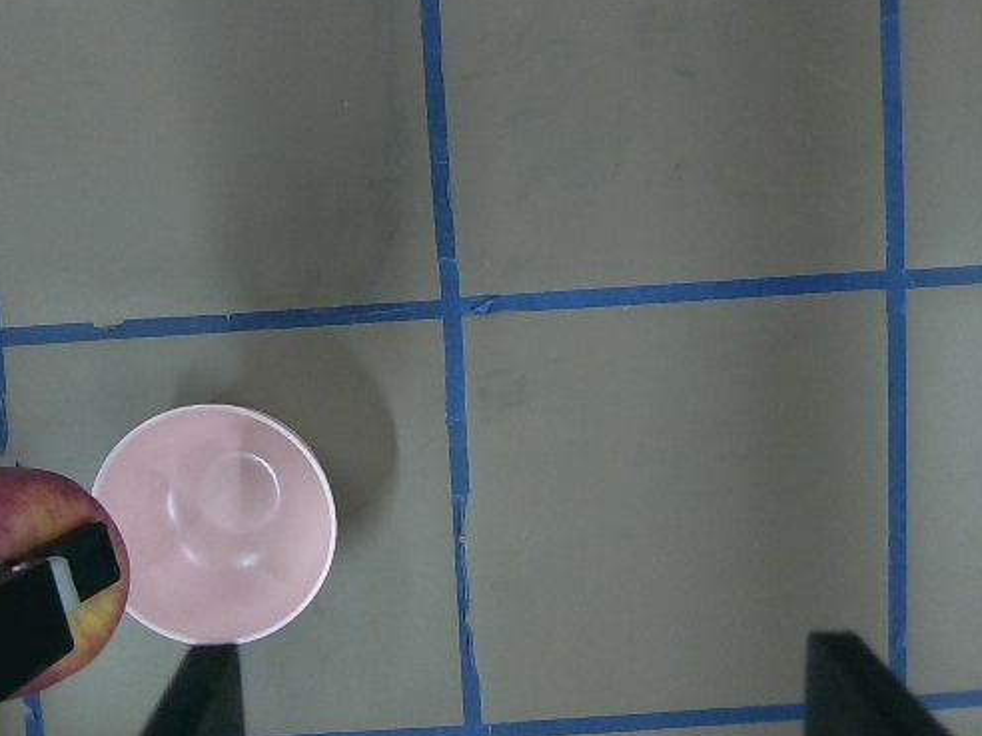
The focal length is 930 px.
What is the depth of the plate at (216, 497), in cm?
46.1
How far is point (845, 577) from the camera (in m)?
0.510
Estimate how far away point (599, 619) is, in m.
0.511
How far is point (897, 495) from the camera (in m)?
0.505
